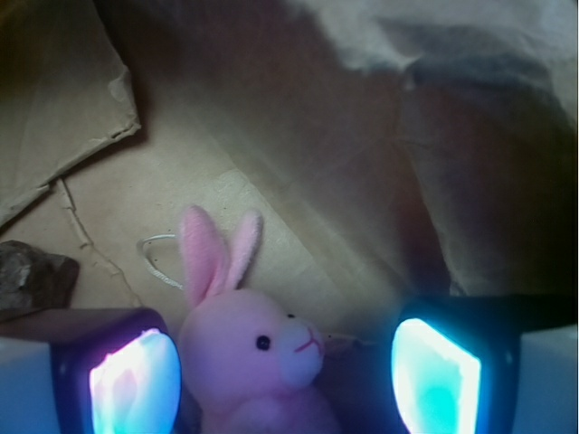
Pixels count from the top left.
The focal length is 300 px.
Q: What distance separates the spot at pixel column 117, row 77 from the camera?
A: 4.5 in, roughly.
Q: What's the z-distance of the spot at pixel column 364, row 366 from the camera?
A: I'd say 4.4 in.
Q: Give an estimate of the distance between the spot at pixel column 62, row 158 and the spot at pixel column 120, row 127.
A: It comes to 1.1 in.
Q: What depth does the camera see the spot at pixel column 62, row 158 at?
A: Somewhere near 4.5 in.
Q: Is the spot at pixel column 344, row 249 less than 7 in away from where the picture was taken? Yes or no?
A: yes
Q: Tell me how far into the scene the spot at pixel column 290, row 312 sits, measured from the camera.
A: It's roughly 4.6 in from the lens.
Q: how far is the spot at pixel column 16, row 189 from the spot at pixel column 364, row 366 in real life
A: 6.1 in or so.
